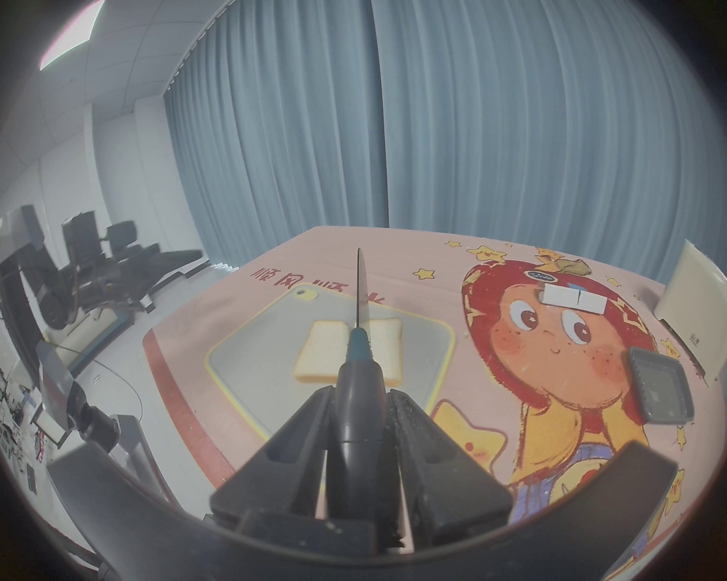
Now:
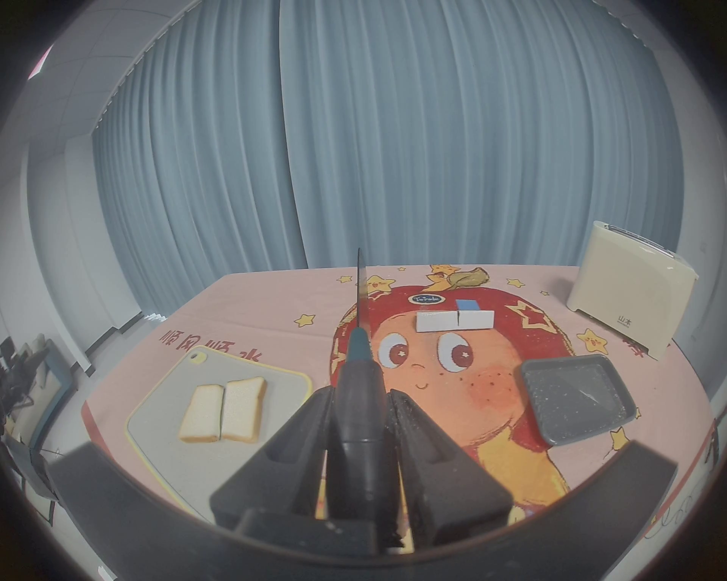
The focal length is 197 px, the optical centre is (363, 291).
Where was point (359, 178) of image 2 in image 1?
[455, 150]
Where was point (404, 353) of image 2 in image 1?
[535, 319]
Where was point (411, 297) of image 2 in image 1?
[527, 272]
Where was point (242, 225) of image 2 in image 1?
[325, 184]
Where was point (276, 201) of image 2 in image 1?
[366, 163]
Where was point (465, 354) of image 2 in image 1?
[584, 331]
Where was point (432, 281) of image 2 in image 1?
[542, 262]
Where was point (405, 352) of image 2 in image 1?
[535, 319]
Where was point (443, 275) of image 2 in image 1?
[550, 258]
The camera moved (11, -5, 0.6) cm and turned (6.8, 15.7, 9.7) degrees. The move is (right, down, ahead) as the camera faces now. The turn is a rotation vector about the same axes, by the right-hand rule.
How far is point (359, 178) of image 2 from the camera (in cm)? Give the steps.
Match in image 1: (455, 150)
Lens distortion: too large to triangulate
Estimated depth ≈ 86.5 cm
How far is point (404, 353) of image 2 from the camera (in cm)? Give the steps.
Match in image 1: (535, 319)
Lens distortion: too large to triangulate
Estimated depth ≈ 24.6 cm
